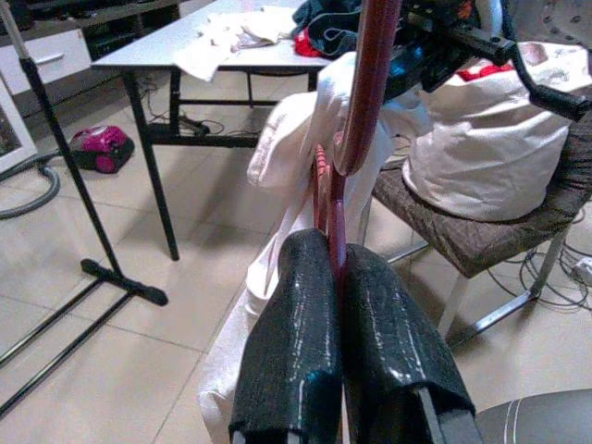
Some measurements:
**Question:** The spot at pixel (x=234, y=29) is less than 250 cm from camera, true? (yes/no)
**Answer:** Yes.

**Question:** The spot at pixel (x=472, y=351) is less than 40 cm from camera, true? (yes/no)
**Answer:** No.

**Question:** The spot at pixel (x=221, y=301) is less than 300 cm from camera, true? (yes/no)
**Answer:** Yes.

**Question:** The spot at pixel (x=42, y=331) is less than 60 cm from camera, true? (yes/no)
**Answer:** No.

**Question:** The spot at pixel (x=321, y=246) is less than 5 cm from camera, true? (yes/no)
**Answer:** No.

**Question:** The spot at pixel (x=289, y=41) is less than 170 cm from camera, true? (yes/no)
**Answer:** Yes.

